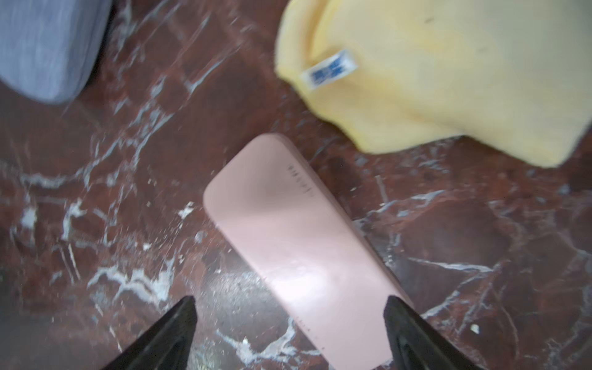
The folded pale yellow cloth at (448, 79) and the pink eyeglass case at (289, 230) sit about 4.7 inches from each other.
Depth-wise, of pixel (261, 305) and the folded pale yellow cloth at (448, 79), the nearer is the folded pale yellow cloth at (448, 79).
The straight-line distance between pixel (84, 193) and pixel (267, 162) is 6.9 inches.
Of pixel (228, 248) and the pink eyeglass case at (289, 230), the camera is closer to the pink eyeglass case at (289, 230).
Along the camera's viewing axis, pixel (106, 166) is 6.9 inches out.
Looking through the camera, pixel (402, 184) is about 5.9 inches away.
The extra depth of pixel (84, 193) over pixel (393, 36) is 2.8 inches.
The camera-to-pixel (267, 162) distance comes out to 5.1 inches.
